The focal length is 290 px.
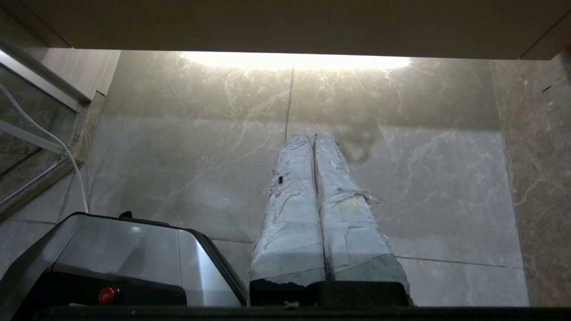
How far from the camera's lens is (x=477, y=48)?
1.788 feet

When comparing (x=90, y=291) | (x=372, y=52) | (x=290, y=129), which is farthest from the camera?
(x=290, y=129)

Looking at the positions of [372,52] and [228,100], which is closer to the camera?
[372,52]

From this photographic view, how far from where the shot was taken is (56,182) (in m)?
0.76

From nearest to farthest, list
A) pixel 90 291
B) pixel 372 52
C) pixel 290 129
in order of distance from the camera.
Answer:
1. pixel 90 291
2. pixel 372 52
3. pixel 290 129

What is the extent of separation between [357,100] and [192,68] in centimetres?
49.2

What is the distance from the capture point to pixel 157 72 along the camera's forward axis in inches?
33.94

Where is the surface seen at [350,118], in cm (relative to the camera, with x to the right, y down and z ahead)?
(16.8, -11.5, 76.9)

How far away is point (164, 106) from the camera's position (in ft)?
2.69

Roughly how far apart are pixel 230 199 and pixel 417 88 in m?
0.58

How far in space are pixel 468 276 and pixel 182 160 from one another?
731 mm

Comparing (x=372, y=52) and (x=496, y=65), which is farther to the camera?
(x=496, y=65)

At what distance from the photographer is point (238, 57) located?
34.14 inches

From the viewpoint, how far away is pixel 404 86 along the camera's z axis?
793 millimetres

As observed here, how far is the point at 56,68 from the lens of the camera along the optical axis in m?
0.68

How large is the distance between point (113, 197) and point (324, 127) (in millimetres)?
577

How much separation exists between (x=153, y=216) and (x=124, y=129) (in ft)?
0.89

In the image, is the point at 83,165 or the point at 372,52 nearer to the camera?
the point at 372,52

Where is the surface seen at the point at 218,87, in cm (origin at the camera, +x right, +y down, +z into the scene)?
(-19.8, -21.6, 83.1)

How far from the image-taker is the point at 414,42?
551 millimetres

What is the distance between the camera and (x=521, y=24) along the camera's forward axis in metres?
0.49

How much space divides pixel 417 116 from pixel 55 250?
0.83 metres

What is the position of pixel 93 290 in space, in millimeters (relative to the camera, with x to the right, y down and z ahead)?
(-303, 201, 448)
